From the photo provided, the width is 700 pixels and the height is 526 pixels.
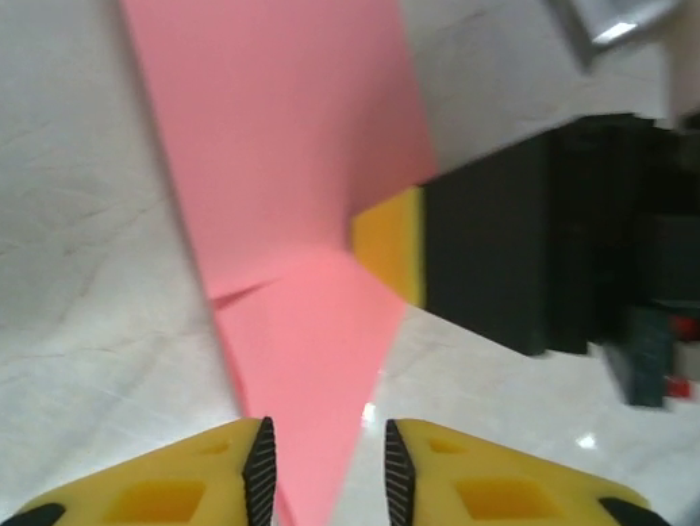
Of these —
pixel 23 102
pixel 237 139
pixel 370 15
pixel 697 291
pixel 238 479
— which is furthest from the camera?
pixel 370 15

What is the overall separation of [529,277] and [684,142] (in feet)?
0.15

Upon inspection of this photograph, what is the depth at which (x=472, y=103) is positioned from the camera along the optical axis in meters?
0.21

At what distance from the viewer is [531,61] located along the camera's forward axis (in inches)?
8.90

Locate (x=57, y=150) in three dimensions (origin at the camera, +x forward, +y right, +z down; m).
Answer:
(0.137, -0.079, -0.030)

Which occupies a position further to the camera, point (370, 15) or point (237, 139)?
point (370, 15)

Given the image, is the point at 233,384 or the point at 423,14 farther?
the point at 423,14

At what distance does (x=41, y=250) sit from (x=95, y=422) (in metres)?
0.05

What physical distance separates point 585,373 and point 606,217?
146mm

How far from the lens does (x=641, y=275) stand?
4.94 inches

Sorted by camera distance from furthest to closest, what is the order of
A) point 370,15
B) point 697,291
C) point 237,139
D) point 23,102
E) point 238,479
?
point 370,15
point 237,139
point 23,102
point 697,291
point 238,479

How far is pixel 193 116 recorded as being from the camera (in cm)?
15.5

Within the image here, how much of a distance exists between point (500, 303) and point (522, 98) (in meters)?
0.12

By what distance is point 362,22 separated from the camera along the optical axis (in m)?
0.18

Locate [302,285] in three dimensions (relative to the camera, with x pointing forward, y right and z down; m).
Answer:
(0.178, -0.016, 0.008)

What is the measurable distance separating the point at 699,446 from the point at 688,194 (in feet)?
0.84

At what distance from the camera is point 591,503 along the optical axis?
64 mm

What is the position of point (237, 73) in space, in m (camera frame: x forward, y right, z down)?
(0.161, -0.035, -0.059)

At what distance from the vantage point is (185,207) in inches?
6.15

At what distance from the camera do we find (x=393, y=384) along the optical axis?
201 millimetres

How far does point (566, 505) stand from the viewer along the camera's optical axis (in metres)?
0.06

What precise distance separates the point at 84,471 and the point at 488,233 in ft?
0.43

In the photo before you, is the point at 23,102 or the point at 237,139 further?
the point at 237,139
